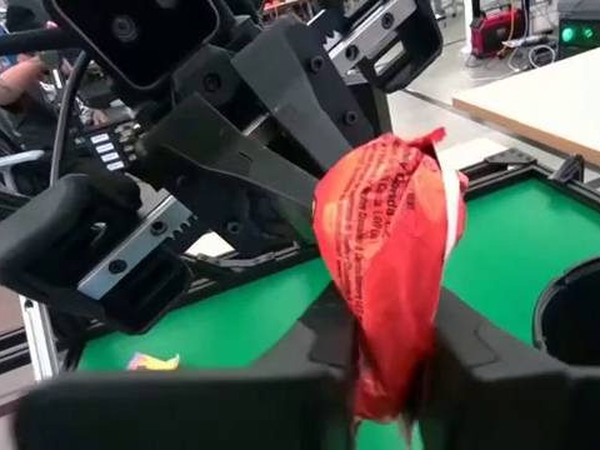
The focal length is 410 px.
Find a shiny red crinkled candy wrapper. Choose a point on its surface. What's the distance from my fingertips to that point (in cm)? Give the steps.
Where the fingertips would meet: pixel (376, 291), depth ≈ 10.9 cm
Shiny red crinkled candy wrapper: pixel (384, 206), depth ≈ 7.7 cm
Forward = object depth − fingertip depth = 7.7 − 10.9 = -3.2 cm
Right of the fingertips ≈ -0.2 cm
Down from the fingertips ≈ -2.1 cm
Distance = √(forward² + right² + down²) = √((-3.2)² + (-0.2)² + (-2.1)²) = 3.8 cm
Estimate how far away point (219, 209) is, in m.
0.148
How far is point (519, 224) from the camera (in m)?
0.558
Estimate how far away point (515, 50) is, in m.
3.590
